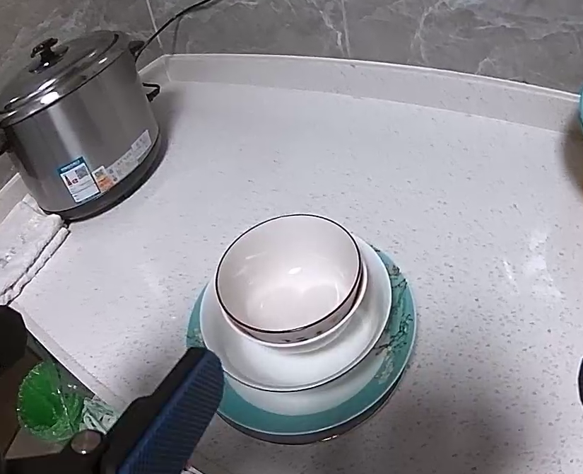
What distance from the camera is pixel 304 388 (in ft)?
1.091

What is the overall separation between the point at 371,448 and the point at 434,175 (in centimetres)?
33.7

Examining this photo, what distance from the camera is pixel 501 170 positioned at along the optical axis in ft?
1.608

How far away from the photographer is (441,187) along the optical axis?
0.492 meters

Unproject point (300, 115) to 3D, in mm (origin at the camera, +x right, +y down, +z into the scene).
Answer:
(10, -192, 675)

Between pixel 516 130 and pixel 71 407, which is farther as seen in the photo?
pixel 71 407

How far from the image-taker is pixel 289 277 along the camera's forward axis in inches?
13.91

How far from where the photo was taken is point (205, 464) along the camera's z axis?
335 mm

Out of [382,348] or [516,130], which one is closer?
[382,348]

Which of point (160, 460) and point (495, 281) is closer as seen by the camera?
point (160, 460)

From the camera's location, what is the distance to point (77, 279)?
20.89 inches

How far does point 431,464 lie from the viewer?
0.945ft

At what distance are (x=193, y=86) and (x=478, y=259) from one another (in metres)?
0.682

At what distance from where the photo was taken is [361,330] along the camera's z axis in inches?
13.25

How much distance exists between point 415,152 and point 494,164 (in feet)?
0.349

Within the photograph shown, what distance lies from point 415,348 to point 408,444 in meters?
0.089

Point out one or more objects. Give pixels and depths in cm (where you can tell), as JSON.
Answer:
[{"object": "white bowl", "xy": [290, 276], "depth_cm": 35.4}, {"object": "teal-rimmed plate", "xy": [390, 337], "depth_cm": 34.8}, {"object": "folded white cloth", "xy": [20, 251]}, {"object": "white plate", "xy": [321, 359], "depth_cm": 33.9}, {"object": "steel rice cooker", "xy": [76, 139], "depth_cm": 52.4}]

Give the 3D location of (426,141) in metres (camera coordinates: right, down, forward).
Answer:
(0.181, -0.130, 0.559)
